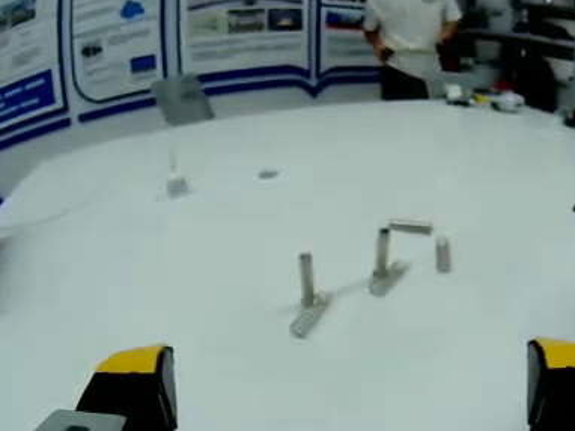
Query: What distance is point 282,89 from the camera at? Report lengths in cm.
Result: Somewhere near 226.0 cm.
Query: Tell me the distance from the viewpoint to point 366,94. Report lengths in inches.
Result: Its depth is about 99.1 in.
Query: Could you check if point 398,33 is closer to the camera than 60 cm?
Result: No.
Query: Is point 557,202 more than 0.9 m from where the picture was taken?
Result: No.
